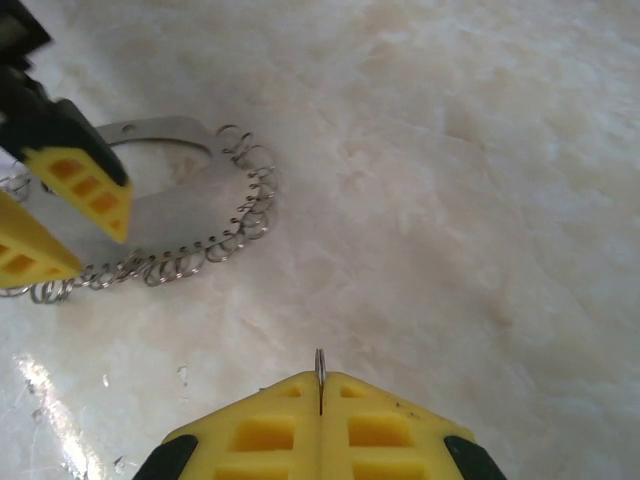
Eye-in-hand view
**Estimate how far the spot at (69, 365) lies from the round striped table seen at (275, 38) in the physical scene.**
not in view

